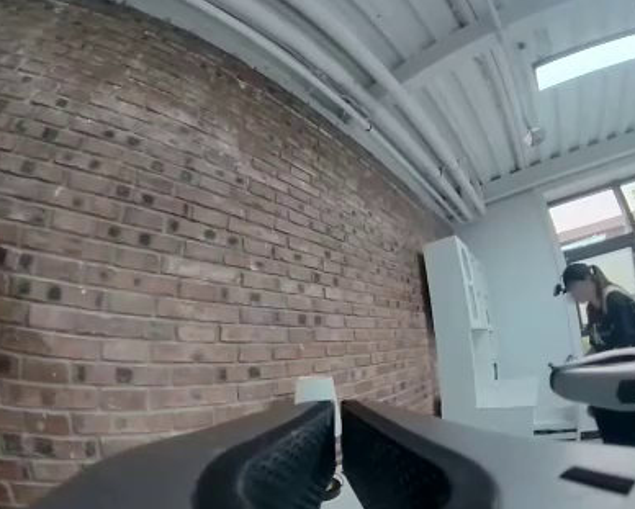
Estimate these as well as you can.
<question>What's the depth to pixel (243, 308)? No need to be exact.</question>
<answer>Roughly 75 cm.</answer>
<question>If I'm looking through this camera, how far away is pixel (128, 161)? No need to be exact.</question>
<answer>Depth: 62 cm.</answer>
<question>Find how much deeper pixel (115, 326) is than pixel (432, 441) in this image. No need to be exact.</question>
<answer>by 44 cm</answer>
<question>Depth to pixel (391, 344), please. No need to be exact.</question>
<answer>Its depth is about 125 cm.</answer>
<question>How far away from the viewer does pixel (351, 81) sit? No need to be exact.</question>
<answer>Looks like 119 cm.</answer>
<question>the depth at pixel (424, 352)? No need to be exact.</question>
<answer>Around 148 cm.</answer>
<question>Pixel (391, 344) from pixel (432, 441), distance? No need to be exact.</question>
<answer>Around 132 cm.</answer>
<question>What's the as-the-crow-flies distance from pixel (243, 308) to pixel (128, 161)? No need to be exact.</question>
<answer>Close to 57 cm.</answer>
